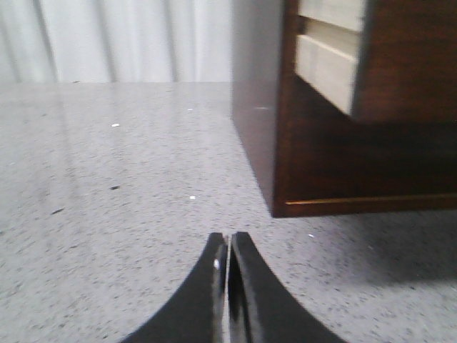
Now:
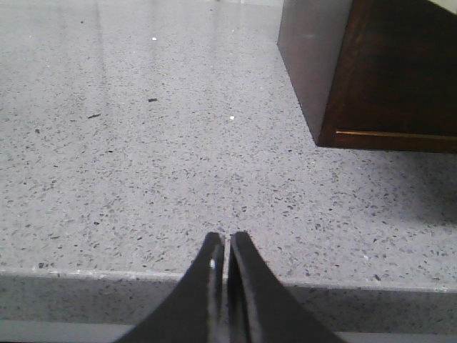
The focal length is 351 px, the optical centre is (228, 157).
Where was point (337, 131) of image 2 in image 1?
[288, 202]
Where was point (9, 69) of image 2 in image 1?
out of view
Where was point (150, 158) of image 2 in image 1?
[113, 250]
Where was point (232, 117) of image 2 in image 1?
[192, 197]
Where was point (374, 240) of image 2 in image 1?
[329, 309]
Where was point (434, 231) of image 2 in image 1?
[383, 293]
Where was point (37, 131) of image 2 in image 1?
[1, 233]
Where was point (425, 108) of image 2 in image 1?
[360, 175]
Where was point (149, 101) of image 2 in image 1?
[112, 189]
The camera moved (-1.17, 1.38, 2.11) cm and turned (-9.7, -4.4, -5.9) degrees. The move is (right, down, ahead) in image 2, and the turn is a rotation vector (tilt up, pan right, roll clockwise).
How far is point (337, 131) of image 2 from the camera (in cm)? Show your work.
In image 1: (288, 202)
Lens distortion: small
Corrected for the turn = (288, 202) rotated by (9.7, 4.4, 5.9) degrees = (314, 150)
Parallax in x = 314 - 337 = -23 px
Pixels from centre = 314 - 228 = 86 px
Depth = (focal length * move right - pixels from centre * move ahead) / parallax = (351 * (-1.17) - 86 * 2.11) / (-23) = (-410.67 - 181.46) / (-23) = -592.13 / (-23) = 25.7 cm
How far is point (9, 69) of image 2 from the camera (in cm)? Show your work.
In image 1: out of view, so can't triangulate
Estimated depth ≈ 35.5 cm
